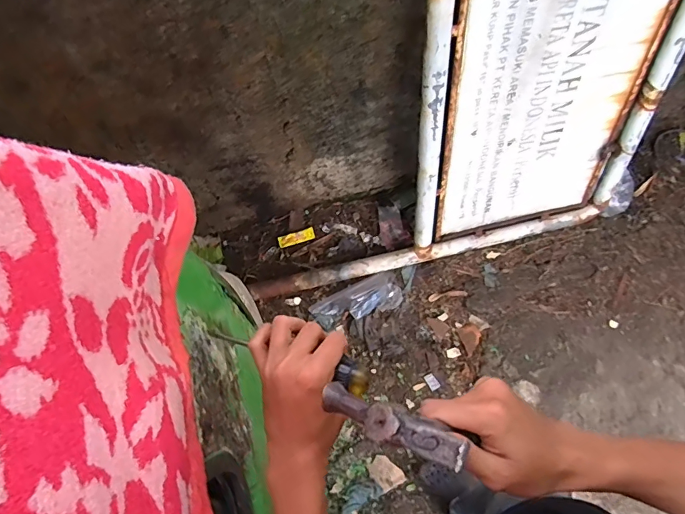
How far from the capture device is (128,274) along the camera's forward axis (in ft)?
1.06

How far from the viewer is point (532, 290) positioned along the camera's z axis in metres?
1.44

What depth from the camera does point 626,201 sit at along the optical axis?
1.52 meters

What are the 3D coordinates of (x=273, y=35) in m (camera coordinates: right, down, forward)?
(-0.147, -0.470, 0.945)

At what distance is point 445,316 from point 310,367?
1.13m

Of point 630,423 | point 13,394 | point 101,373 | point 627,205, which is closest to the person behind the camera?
point 13,394

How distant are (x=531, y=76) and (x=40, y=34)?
3.430 ft

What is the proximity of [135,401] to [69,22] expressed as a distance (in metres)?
0.84

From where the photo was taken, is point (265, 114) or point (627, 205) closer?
point (265, 114)

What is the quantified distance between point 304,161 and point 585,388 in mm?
1067

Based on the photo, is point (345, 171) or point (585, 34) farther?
point (345, 171)

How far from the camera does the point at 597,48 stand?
104.3cm

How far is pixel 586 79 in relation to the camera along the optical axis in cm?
110.3

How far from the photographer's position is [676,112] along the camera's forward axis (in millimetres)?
1545

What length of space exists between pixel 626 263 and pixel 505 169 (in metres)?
0.55

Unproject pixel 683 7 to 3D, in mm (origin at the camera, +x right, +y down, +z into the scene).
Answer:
(767, -560, 1002)

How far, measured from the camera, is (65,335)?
0.26 metres

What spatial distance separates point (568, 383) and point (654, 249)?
555 millimetres

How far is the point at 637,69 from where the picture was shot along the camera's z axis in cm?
110.0

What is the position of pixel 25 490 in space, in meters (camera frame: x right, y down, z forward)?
(-0.141, 0.104, 0.199)

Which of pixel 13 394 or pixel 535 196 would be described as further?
pixel 535 196

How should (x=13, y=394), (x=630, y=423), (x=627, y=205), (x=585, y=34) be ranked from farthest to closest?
(x=627, y=205), (x=630, y=423), (x=585, y=34), (x=13, y=394)

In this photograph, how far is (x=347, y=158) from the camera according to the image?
1346 millimetres
